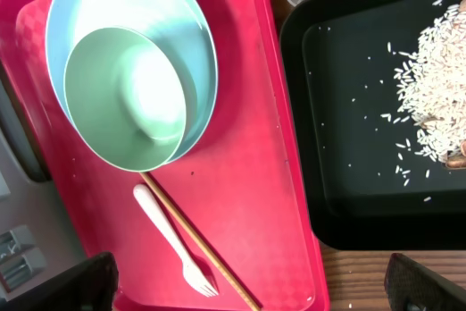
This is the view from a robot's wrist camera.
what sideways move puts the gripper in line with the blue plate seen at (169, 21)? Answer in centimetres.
7.2 centimetres to the left

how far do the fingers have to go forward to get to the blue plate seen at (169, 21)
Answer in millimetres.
205 millimetres

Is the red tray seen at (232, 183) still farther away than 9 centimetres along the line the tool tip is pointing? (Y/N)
Y

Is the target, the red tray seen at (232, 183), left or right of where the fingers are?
Left

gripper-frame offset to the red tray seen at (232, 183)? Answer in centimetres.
1.9 centimetres to the left, then 6.9 centimetres down, then 18.0 centimetres forward

